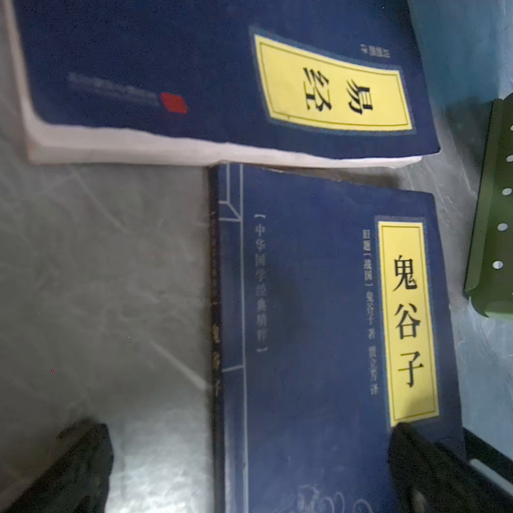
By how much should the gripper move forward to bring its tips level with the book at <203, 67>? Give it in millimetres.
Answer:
Approx. 55 millimetres.
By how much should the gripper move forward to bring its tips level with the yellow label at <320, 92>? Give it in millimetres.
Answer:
Approx. 90 millimetres.
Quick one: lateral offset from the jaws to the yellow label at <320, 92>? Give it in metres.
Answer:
Maybe 0.031 metres to the right.
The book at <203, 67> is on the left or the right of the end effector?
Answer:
Easy: left.
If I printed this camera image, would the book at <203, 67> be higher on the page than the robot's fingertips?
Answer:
Yes.
